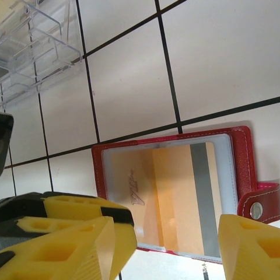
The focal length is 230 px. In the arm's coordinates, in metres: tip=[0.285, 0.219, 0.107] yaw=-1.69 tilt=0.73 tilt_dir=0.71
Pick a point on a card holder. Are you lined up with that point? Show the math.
Card holder: pixel (244, 153)
Spot straight below the gripper: (231, 190)
Error right in the image ≈ 0.009 m
Error up in the image ≈ 0.026 m
Image right, in the arm's axes = (cos(yaw), sin(yaw)) = (cos(-1.69), sin(-1.69)) = (-0.119, -0.993)
Image up, in the arm's axes = (-sin(yaw), cos(yaw)) = (0.993, -0.119)
Move = error right × image right + error up × image up = 0.009 × (-0.119, -0.993) + 0.026 × (0.993, -0.119) = (0.025, -0.012) m
New position = tip + move = (0.285, 0.219) + (0.025, -0.012) = (0.310, 0.207) m
Distance to move = √(0.025² + (-0.012)²) = 0.028 m
Lined up (within 0.02 m)? 0.028 ≥ 0.02, so no
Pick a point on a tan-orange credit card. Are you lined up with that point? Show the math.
Tan-orange credit card: pixel (176, 199)
Spot straight below the gripper: (231, 190)
Error right in the image ≈ -0.045 m
Error up in the image ≈ -0.011 m
Image right, in the arm's axes = (cos(yaw), sin(yaw)) = (cos(-1.69), sin(-1.69)) = (-0.119, -0.993)
Image up, in the arm's axes = (-sin(yaw), cos(yaw)) = (0.993, -0.119)
Move = error right × image right + error up × image up = -0.045 × (-0.119, -0.993) + (-0.011) × (0.993, -0.119) = (-0.006, 0.046) m
New position = tip + move = (0.285, 0.219) + (-0.006, 0.046) = (0.279, 0.265) m
Distance to move = √((-0.006)² + 0.046²) = 0.046 m
Lined up (within 0.02 m)? 0.046 ≥ 0.02, so no
